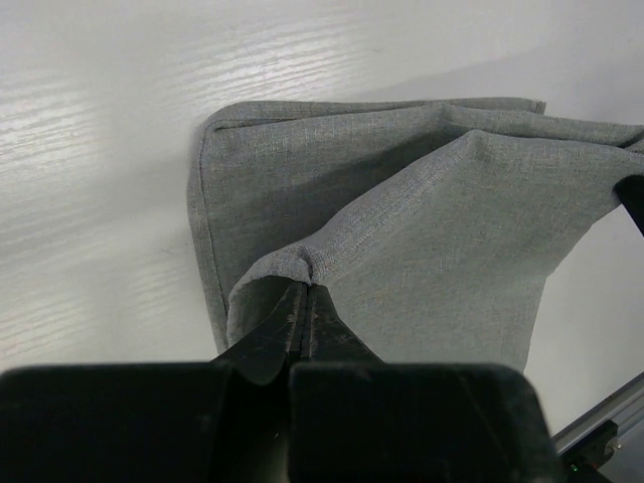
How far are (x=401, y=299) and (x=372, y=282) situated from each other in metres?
0.032

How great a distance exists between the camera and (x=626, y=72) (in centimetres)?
31.8

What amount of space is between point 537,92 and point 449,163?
0.437 ft

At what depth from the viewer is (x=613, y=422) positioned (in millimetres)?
534

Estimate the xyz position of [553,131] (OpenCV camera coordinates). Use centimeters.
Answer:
(13.5, -6.8, 22.9)

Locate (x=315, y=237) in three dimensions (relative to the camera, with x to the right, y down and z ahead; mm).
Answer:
(-4, -4, 171)

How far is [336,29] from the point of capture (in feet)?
0.670

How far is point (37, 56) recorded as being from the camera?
6.11 inches

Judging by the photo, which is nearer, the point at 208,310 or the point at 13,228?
the point at 13,228

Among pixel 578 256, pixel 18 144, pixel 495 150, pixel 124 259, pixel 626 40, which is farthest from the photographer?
pixel 578 256

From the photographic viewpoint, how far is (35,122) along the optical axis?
6.36 inches

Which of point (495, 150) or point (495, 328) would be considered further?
point (495, 328)

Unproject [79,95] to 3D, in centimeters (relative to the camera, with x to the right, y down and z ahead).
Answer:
(-10.4, -6.4, 16.5)

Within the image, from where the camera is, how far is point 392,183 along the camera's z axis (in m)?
0.197

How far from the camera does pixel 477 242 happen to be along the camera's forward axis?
26.1 centimetres

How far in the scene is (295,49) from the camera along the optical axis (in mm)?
198

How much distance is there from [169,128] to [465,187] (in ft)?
0.533

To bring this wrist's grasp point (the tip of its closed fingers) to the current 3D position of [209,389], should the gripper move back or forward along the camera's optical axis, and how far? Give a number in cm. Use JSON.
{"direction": "back", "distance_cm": 11.4}

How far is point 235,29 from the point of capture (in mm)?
183

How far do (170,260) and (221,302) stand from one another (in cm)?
3.7

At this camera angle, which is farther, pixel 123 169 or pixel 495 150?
pixel 495 150

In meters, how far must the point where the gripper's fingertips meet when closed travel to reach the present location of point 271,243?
0.081

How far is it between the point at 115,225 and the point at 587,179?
0.841 feet

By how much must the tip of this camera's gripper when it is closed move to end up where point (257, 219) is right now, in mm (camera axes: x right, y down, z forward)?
(-31, -31, 67)

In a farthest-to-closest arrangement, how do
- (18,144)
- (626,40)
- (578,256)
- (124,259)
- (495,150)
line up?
(578,256) → (626,40) → (495,150) → (124,259) → (18,144)

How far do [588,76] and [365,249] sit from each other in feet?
0.838

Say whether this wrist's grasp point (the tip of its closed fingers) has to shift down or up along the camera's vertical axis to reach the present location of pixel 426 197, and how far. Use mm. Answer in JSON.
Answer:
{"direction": "up", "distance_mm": 42}
